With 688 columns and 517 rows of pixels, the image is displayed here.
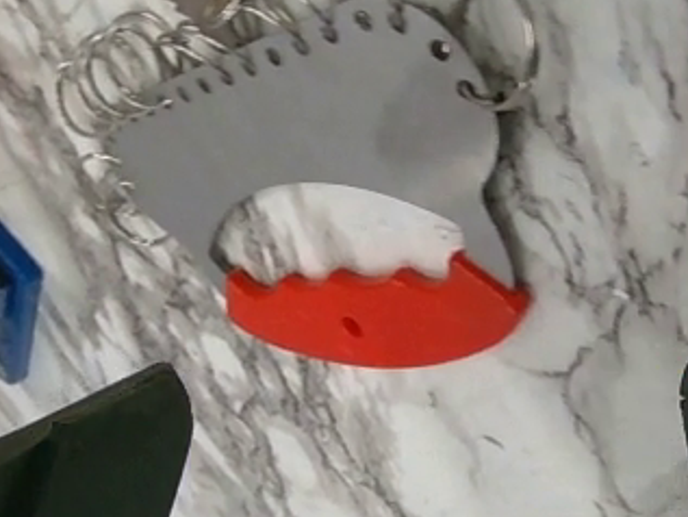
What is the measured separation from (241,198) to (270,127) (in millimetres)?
35

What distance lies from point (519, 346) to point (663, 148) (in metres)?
0.068

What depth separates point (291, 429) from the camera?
0.977 ft

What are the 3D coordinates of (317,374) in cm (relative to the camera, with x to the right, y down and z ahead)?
(-0.7, 3.6, 26.5)

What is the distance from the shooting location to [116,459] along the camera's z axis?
0.124 meters

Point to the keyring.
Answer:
(317, 124)

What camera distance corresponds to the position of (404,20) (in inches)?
6.33

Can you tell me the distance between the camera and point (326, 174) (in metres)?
0.204

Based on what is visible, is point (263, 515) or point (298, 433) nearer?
point (298, 433)

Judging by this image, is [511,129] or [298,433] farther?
[298,433]

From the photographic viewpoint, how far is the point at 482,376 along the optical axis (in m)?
0.208

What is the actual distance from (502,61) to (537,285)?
0.050 m

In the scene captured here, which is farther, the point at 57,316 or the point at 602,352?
the point at 57,316

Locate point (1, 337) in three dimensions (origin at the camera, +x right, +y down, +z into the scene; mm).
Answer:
(-162, 38, 436)

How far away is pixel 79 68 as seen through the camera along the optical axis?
26.1 centimetres

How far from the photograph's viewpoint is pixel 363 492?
0.288 meters

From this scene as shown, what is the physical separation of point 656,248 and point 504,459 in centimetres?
9.1

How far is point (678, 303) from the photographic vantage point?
0.503 feet
